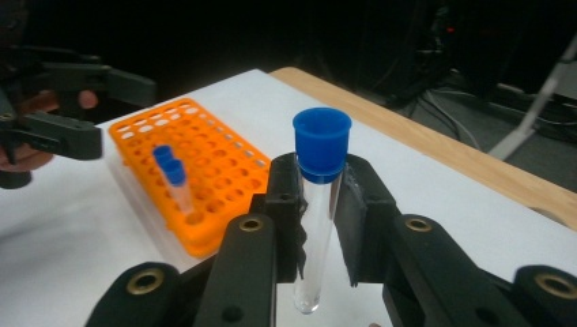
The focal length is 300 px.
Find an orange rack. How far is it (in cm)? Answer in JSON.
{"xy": [227, 165], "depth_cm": 34.1}
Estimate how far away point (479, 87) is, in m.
1.540
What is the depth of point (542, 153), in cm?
137.4
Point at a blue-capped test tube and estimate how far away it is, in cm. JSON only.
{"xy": [321, 124], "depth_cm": 7.4}
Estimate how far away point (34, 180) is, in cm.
38.7
